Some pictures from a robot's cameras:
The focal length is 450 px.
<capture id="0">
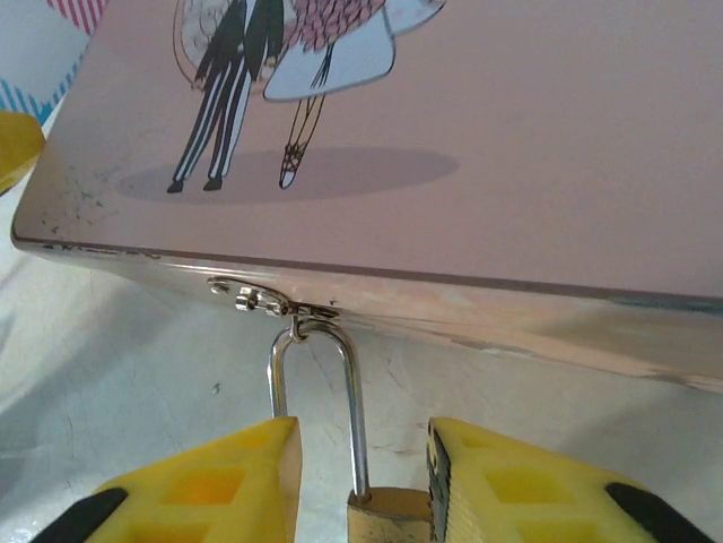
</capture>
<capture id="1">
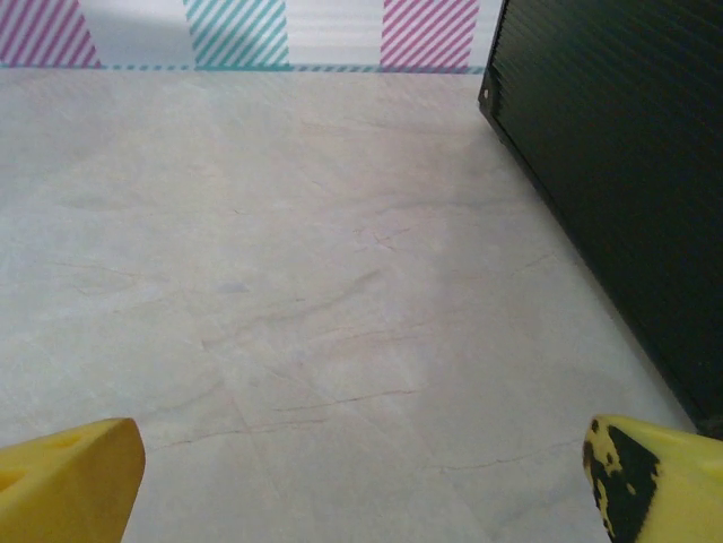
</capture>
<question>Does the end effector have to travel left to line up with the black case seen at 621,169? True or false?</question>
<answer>False</answer>
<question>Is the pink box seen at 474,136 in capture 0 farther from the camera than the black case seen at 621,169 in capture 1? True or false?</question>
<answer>False</answer>
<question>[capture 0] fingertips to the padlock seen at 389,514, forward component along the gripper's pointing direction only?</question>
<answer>About 1.0 centimetres</answer>
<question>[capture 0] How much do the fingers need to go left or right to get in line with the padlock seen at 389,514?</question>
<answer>0.7 centimetres right</answer>
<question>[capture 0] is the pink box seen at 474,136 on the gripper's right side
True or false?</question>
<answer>True</answer>
